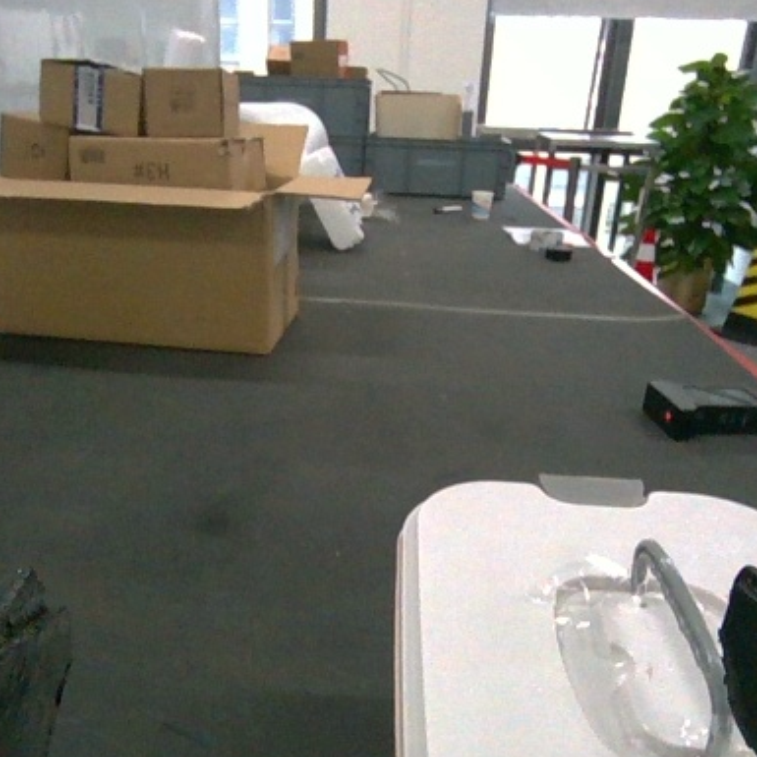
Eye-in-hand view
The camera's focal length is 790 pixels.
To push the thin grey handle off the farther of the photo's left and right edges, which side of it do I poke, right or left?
Right.
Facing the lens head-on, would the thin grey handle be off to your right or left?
Left.
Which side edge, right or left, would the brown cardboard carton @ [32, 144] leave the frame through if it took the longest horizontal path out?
Right.
